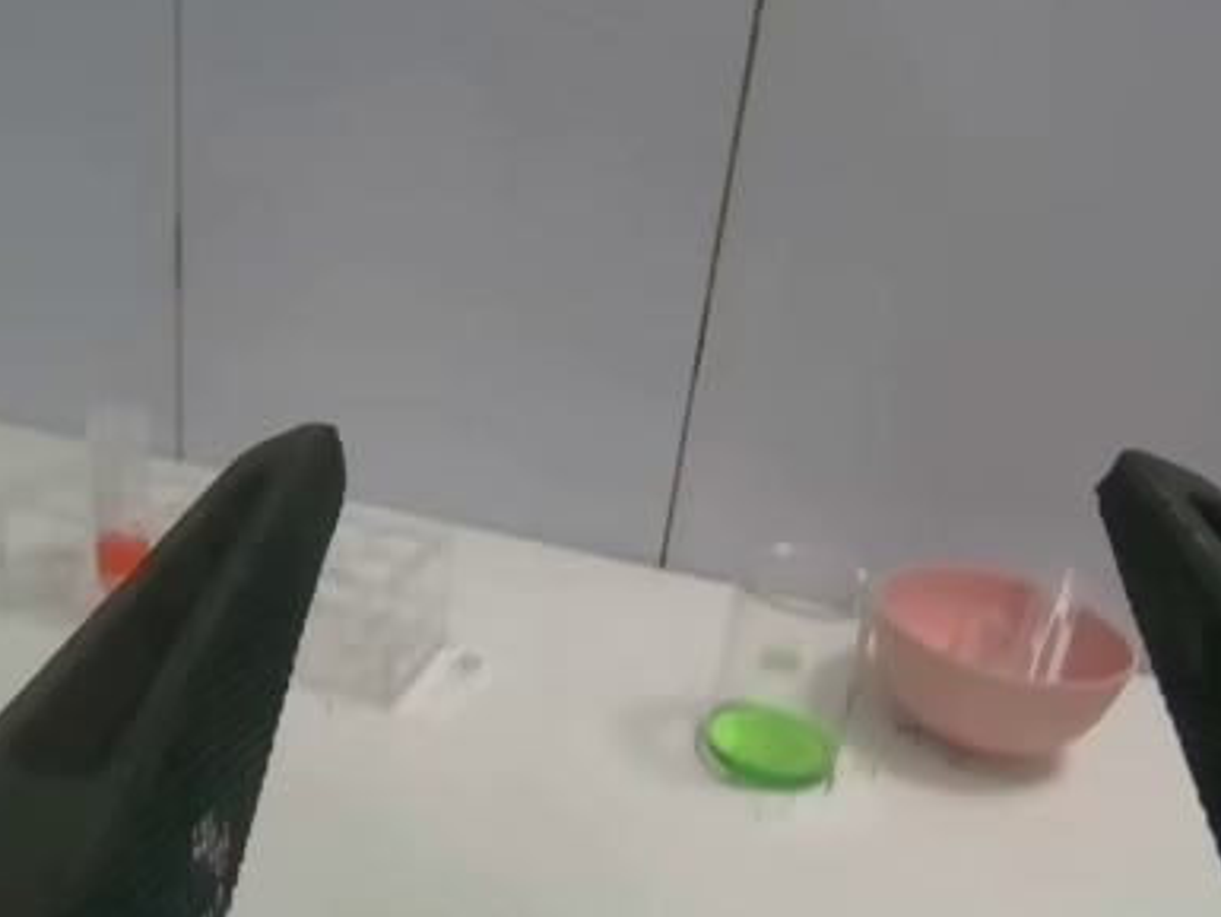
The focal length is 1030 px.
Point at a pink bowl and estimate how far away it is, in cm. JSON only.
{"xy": [949, 604], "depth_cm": 65.9}
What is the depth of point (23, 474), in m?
0.779
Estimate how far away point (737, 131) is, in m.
0.654
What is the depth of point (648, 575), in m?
0.754
